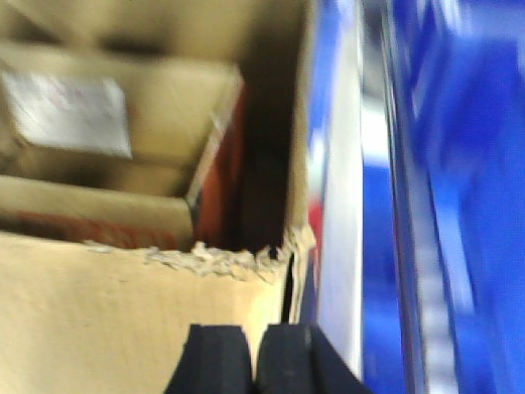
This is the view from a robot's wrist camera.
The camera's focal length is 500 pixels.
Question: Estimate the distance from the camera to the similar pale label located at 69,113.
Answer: around 438 mm

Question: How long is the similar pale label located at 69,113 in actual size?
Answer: around 107 mm

